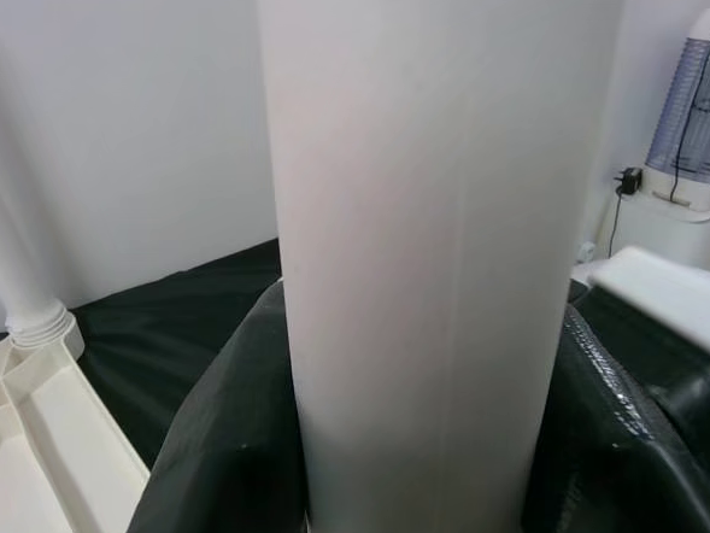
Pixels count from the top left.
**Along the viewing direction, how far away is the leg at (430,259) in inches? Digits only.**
2.3

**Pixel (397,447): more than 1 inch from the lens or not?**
yes

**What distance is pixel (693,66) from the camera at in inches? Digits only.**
37.3

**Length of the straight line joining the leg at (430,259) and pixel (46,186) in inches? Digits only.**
19.8

